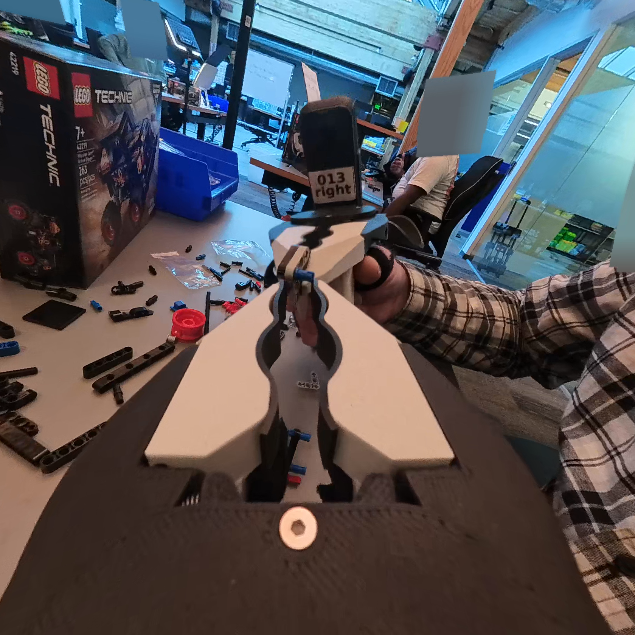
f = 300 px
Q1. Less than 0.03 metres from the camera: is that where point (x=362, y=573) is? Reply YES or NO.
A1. NO

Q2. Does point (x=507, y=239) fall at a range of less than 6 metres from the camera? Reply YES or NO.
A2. YES

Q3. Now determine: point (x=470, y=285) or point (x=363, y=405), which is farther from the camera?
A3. Point (x=470, y=285)

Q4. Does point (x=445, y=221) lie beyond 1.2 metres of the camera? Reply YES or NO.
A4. YES

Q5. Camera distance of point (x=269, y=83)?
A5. Roughly 4.92 metres

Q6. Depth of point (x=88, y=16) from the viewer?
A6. Roughly 4.33 metres

